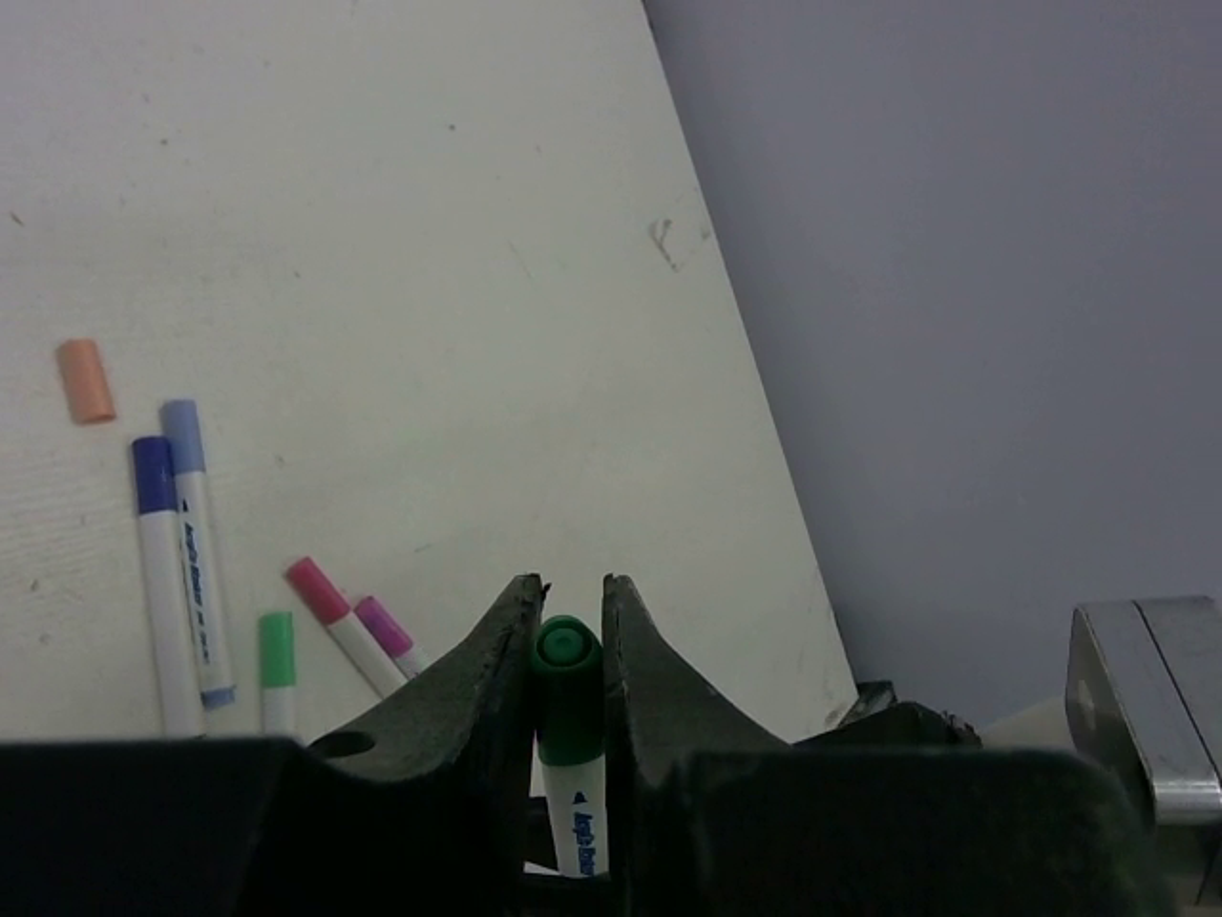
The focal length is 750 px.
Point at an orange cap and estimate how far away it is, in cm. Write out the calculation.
Position in the image: (86, 390)
Endpoints: (74, 338), (95, 422)
Span in the image = sqrt((95 - 74)^2 + (422 - 338)^2) = 87 px
Actual span ≈ 3.3 cm
Depth = focal length * actual span / span in the image = 750 * 3.3 / 87 = 28.4 cm
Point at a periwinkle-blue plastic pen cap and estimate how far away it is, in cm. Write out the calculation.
Position in the image: (180, 415)
Endpoints: (177, 399), (188, 473)
Span in the image = sqrt((188 - 177)^2 + (473 - 399)^2) = 75 px
Actual span ≈ 3.0 cm
Depth = focal length * actual span / span in the image = 750 * 3.0 / 75 = 30.0 cm
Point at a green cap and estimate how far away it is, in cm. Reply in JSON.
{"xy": [566, 658], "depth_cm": 12.3}
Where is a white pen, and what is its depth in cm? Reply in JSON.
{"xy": [149, 449], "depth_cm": 28.7}
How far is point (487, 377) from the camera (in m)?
0.437
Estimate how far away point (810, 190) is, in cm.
67.7
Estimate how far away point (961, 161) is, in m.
0.600
